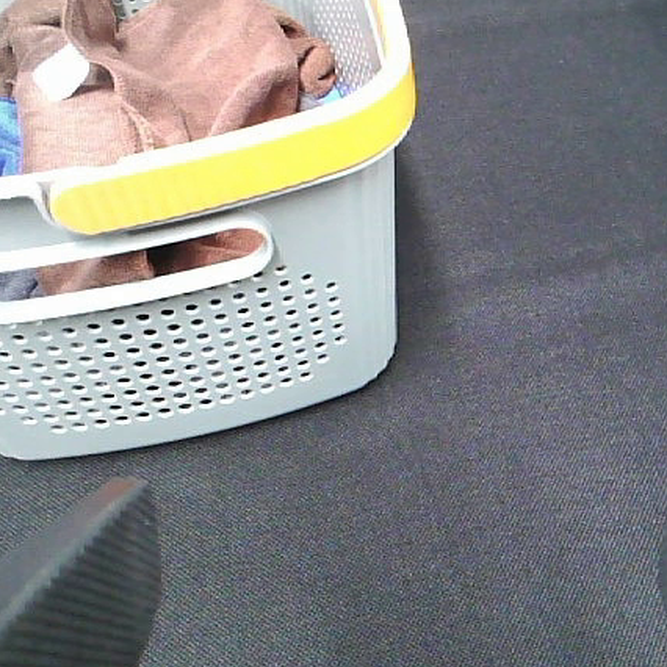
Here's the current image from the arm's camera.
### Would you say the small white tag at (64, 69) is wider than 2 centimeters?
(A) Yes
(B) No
A

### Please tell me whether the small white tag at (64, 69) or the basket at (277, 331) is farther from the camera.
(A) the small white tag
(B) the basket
A

